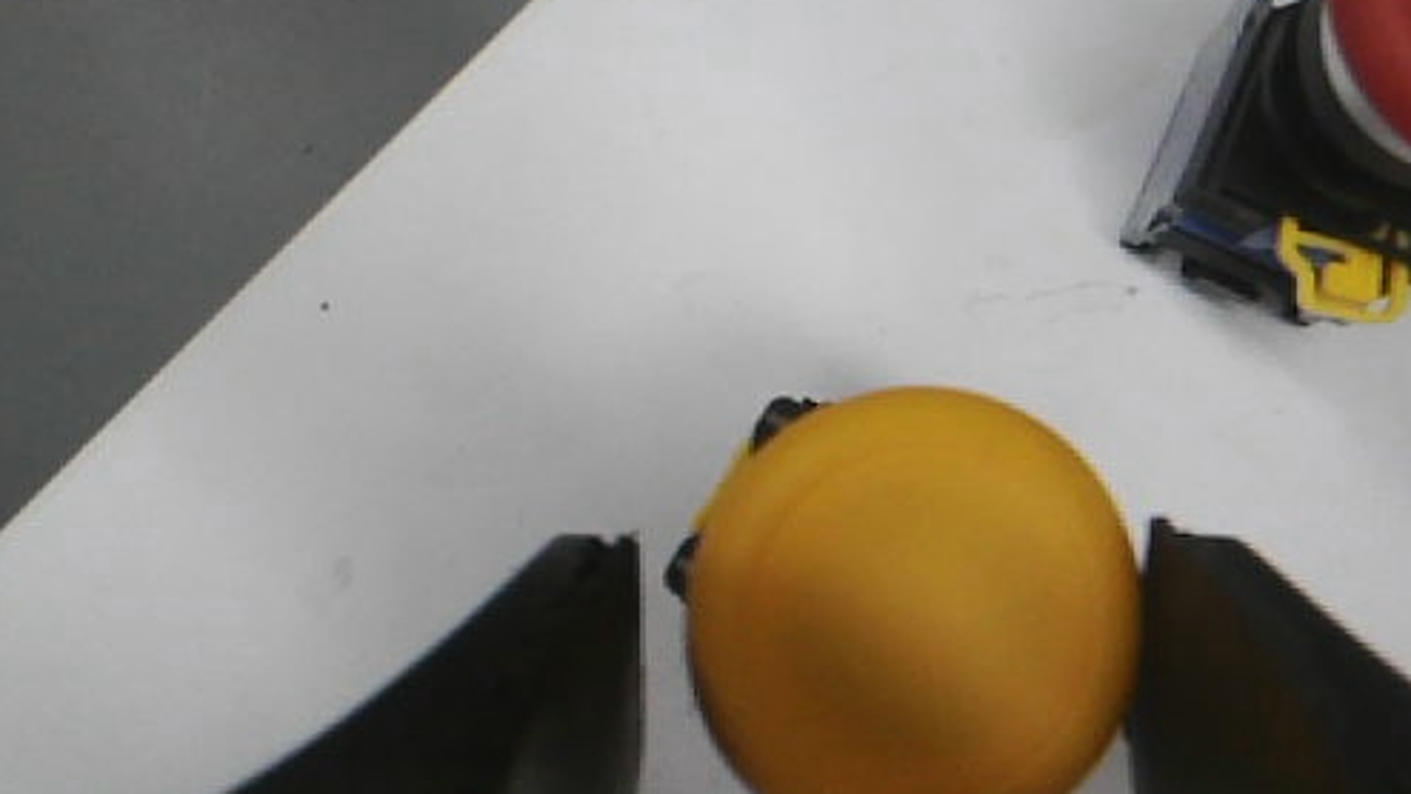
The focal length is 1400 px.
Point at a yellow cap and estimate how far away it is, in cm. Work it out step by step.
Location: (918, 612)
Endpoints: (689, 622), (1138, 622)
Span in the image = 1138 − 689 = 449 px
Real span ≈ 3.8 cm
Distance from the camera = focal length × real span / span in the image = 1400 × 3.8 / 449 = 11.8 cm
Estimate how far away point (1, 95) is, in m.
0.902
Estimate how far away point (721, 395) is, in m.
0.192
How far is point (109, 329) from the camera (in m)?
0.886
